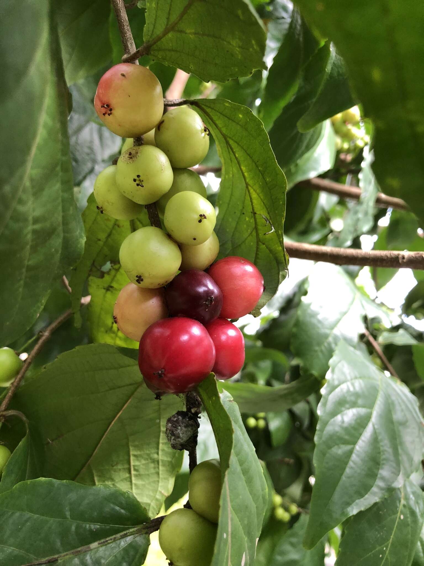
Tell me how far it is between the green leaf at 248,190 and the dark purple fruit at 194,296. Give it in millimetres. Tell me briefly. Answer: It's about 48 millimetres.
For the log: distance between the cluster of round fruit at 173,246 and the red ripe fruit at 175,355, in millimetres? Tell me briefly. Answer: Close to 34 millimetres.
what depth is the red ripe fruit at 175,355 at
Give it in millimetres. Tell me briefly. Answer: About 151 millimetres.
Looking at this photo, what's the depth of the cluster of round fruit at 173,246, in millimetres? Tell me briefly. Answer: Depth: 165 millimetres.
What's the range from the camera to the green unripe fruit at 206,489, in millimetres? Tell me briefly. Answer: It's roughly 152 millimetres from the lens.
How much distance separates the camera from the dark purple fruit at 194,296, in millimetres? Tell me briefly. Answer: It's 162 millimetres away.
